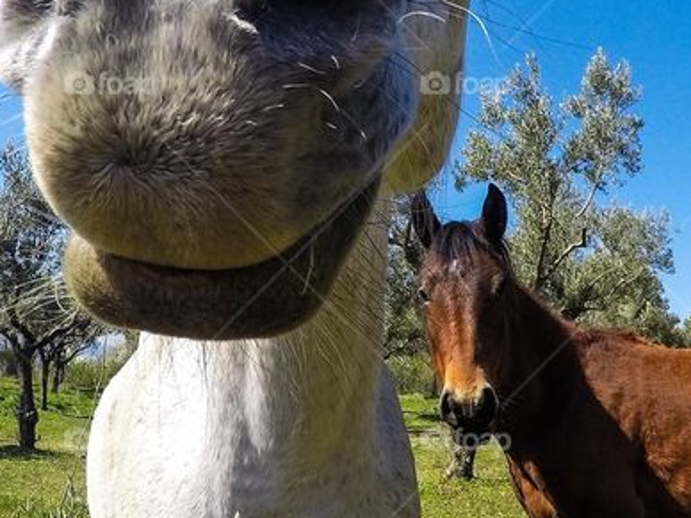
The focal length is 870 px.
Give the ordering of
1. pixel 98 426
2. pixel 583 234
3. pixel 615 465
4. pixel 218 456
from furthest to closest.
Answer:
pixel 583 234 → pixel 615 465 → pixel 98 426 → pixel 218 456

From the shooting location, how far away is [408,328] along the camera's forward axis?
1747cm

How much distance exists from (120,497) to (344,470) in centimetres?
87

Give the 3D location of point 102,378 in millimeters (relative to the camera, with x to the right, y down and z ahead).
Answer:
(-1403, 680, 5356)

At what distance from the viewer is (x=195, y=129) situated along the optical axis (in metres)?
1.22

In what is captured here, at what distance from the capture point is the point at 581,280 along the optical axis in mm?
21643

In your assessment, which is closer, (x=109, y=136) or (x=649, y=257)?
(x=109, y=136)

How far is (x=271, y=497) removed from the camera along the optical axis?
2.72 metres

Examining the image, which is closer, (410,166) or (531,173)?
(410,166)

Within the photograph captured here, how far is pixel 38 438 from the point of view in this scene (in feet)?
93.5

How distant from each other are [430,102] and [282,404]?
102cm

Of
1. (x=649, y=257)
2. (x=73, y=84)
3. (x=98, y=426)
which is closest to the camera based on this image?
(x=73, y=84)

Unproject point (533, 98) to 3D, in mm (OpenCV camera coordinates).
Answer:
(4048, -3461, 18178)

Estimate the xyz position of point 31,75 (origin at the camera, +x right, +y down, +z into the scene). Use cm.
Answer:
(-45, -27, 131)

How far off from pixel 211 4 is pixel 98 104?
21 cm

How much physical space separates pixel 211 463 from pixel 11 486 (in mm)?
14749

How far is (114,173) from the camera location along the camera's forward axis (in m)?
1.25

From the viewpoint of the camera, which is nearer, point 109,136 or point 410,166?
point 109,136

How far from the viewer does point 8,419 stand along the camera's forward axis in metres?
33.9

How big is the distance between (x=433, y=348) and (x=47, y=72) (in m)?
4.19

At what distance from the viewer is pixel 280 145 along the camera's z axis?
127 centimetres

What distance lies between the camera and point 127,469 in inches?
126

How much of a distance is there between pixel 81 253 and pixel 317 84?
1.70ft
